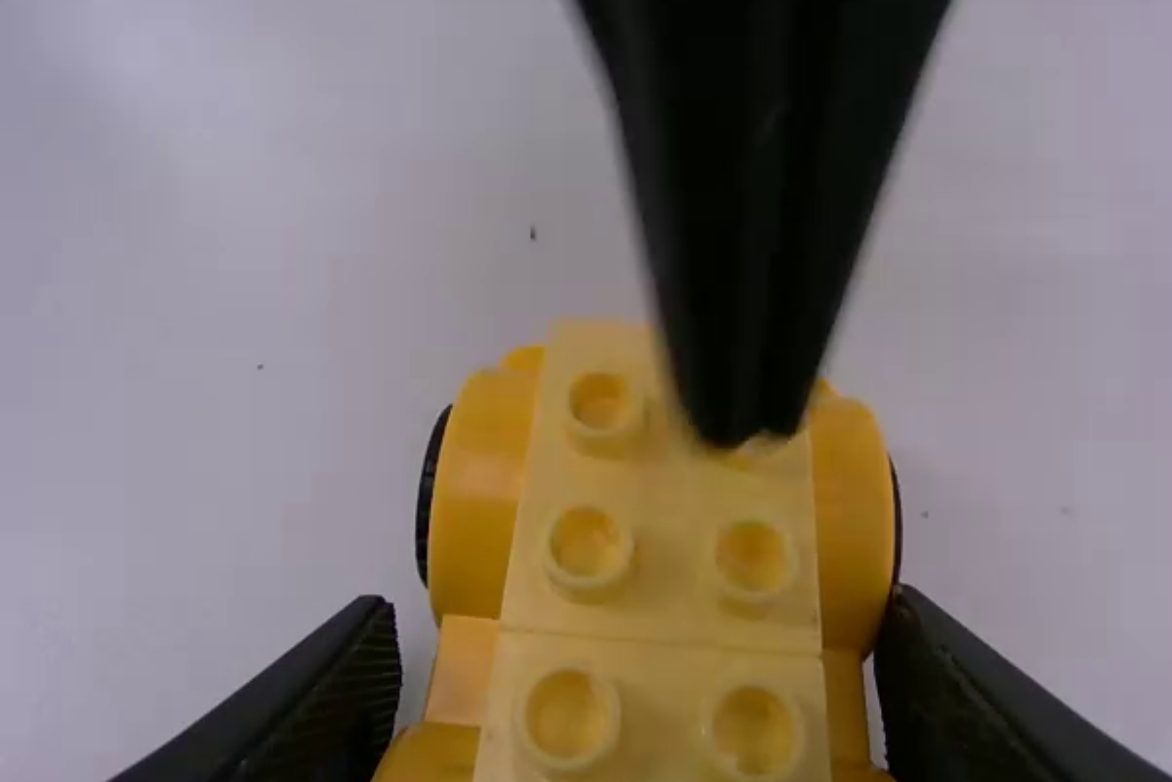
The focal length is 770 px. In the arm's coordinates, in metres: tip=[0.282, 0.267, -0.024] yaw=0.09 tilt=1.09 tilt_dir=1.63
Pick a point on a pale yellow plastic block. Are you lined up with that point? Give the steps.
Pale yellow plastic block: pixel (652, 537)
Going straight down, the gripper lands at: (632, 636)
Error right in the image ~ 0.000 m
Error up in the image ~ 0.003 m
Image right, in the arm's axes = (cos(yaw), sin(yaw)) = (cos(0.09), sin(0.09)) = (0.996, 0.090)
Image up, in the arm's axes = (-sin(yaw), cos(yaw)) = (-0.090, 0.996)
Move = error right * image right + error up * image up = 0.000 * (0.996, 0.090) + 0.003 * (-0.090, 0.996) = (0.000, 0.003) m
Goal = tip + move = (0.282, 0.267) + (0.000, 0.003) = (0.282, 0.270) m
Distance to move = sqrt(0.000**2 + 0.003**2) = 0.003 m
Lined up (within 0.02 m)? 0.003 < 0.02, so yes
